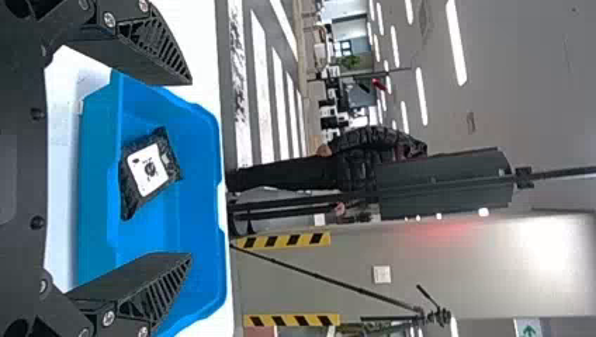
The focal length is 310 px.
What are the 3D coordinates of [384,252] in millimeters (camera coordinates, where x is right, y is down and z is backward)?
(638, 666, -2384)

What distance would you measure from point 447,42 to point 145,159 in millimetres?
5643

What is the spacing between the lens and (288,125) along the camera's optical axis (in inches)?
200.10

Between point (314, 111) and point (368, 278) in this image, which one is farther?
point (314, 111)

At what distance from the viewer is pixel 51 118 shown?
0.323m

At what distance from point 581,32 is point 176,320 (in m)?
3.192

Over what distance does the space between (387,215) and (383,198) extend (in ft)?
0.455

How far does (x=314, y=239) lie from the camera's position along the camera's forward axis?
249.5 centimetres

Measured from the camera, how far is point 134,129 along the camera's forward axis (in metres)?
0.437

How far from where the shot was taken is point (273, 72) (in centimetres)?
438.8

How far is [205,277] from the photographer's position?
50.3 cm

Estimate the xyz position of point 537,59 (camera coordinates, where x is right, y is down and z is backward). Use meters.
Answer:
(2.164, -0.992, -2.788)

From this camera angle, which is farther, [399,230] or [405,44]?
[405,44]

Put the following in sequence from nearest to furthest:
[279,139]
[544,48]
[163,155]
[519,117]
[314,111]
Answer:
[163,155]
[544,48]
[519,117]
[279,139]
[314,111]

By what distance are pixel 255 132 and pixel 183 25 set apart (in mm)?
2794

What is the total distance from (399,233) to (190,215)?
2.138 m

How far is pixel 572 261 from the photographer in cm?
213.5

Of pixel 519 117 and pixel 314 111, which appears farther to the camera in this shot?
pixel 314 111

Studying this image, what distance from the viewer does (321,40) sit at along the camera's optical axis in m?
7.402

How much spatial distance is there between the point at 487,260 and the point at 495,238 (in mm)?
178

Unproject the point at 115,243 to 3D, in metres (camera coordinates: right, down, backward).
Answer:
(-0.183, 0.075, -0.297)

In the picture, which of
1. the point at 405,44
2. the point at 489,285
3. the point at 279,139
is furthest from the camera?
the point at 405,44

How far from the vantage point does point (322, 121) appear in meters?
7.453
